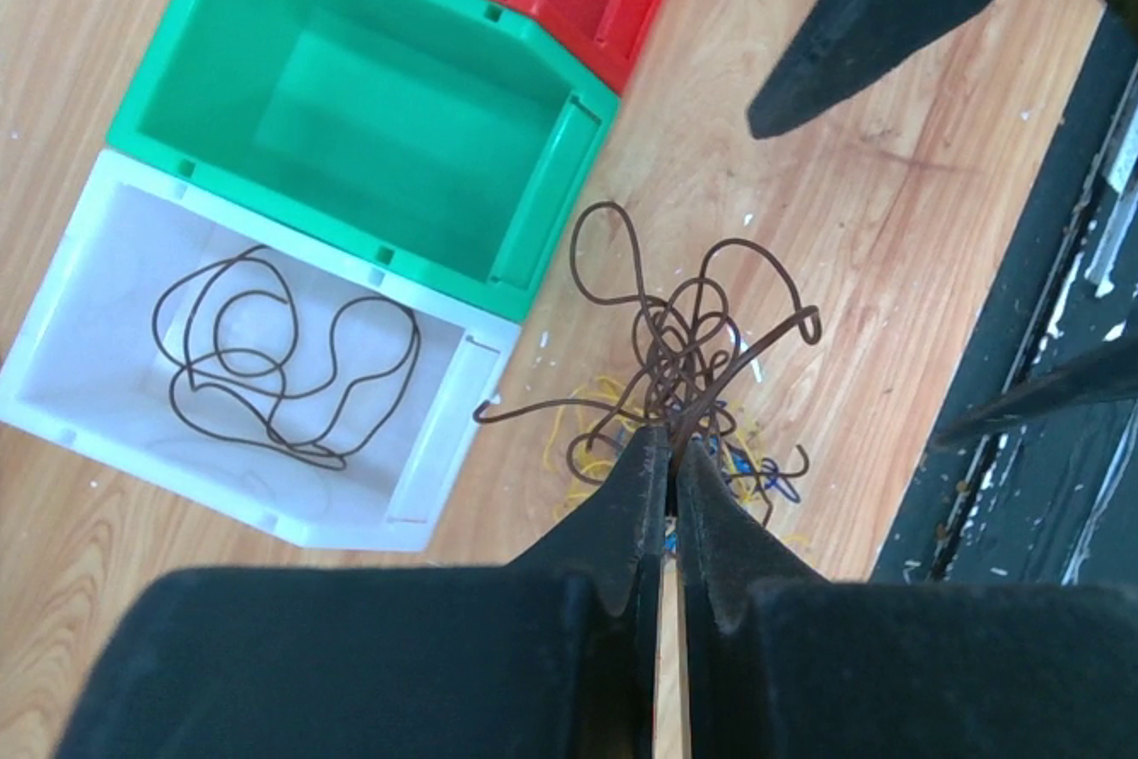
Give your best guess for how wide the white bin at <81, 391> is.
11.8 centimeters
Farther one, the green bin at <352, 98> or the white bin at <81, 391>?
the green bin
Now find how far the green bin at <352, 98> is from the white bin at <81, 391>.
18.7 centimeters
